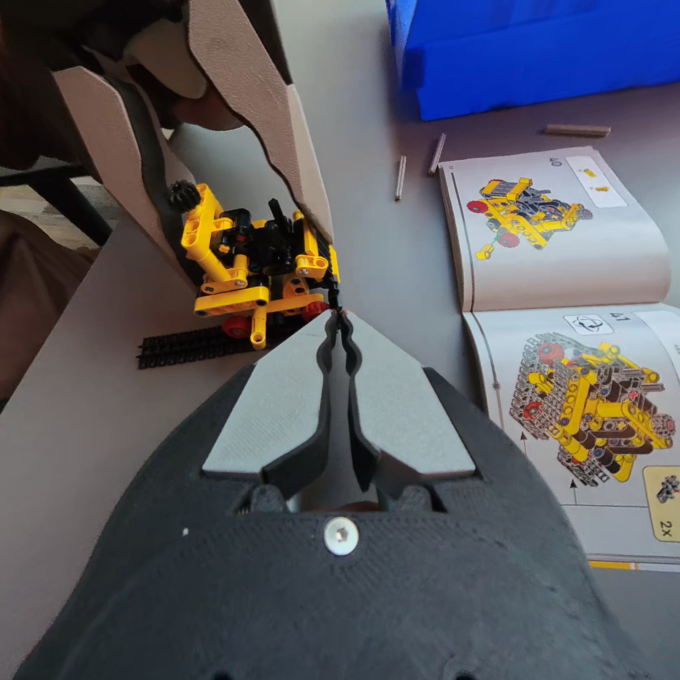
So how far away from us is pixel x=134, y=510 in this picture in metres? 0.057
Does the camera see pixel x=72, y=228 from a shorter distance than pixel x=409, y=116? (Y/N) N.
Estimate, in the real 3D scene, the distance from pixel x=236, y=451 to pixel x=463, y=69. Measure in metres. 0.267
